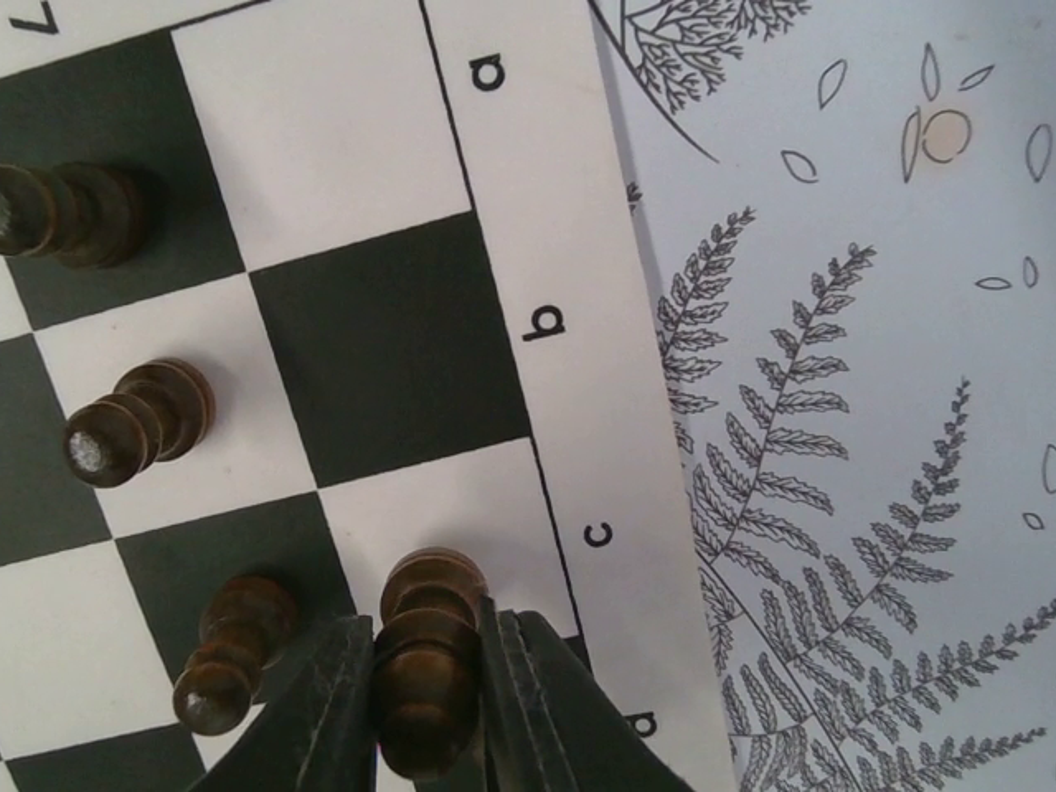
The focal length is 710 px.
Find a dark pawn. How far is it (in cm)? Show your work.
Pixel: (144, 424)
Opposite edges: (114, 388), (162, 460)
Size in pixels = √((162 - 114)² + (460 - 388)²) = 87 px
Physical size ≈ 1.2 cm
Depth = focal length × physical size / size in pixels = 710 × 1.2 / 87 = 9.8 cm
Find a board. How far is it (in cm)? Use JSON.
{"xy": [386, 273], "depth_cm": 11.1}
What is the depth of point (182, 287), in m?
0.112
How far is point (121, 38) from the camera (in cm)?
10.4
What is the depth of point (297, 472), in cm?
11.8
